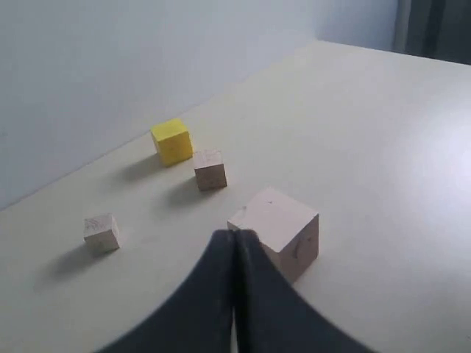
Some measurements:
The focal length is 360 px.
Question: gripper aperture needed for the yellow cube at (171, 135)?
Answer: 63 mm

